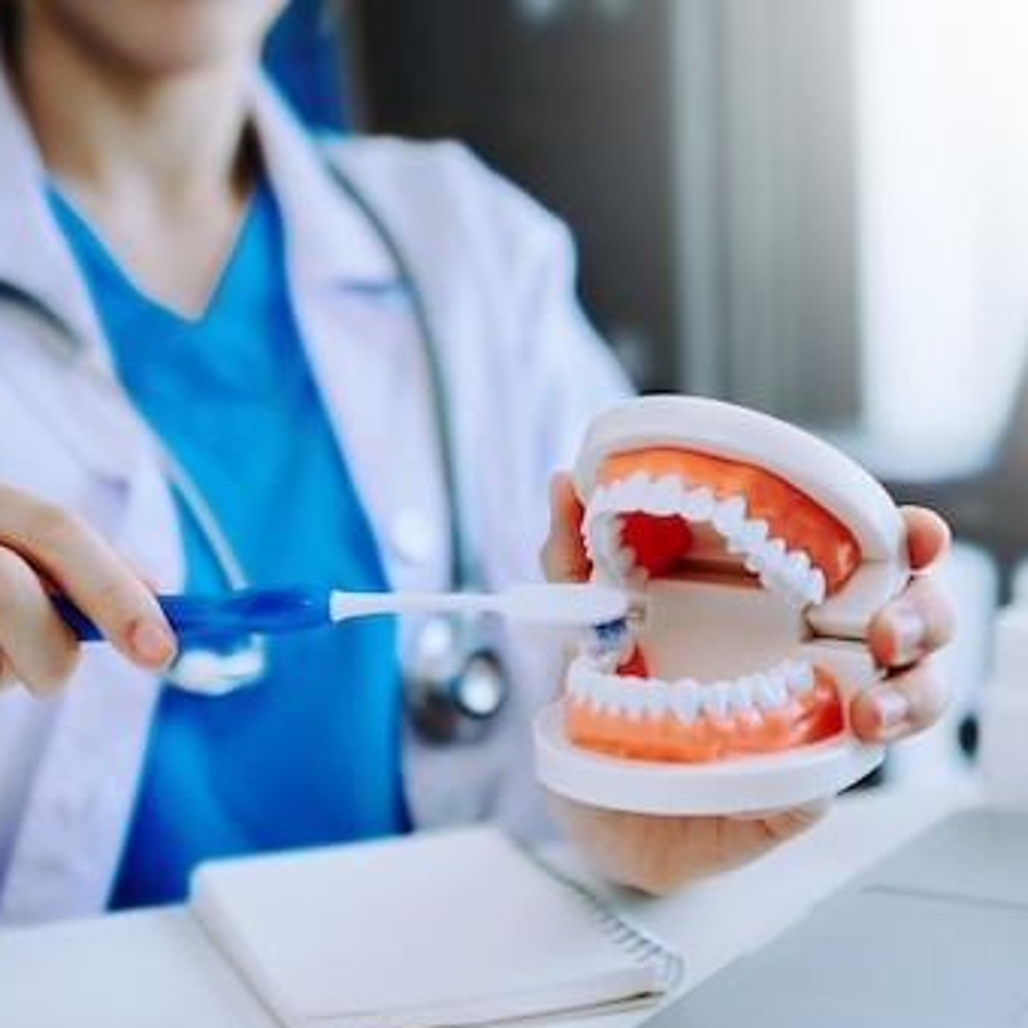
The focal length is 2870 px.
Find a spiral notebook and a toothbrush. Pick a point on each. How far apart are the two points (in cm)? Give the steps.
Spiral notebook: pixel (421, 935), depth: about 92.6 cm
Toothbrush: pixel (346, 603), depth: about 85.6 cm
Gap in the image plane: about 10.9 cm
Depth gap = 92.6 - 85.6 = 7.0 cm
Straight-line distance = sqrt(gap in the image plane^2 + depth gap^2) = sqrt(10.9^2 + 7.0^2) = 13.0 cm
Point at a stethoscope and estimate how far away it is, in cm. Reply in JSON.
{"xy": [436, 648], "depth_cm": 117.7}
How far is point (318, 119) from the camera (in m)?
1.299
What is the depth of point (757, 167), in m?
1.359
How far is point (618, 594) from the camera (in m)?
0.870
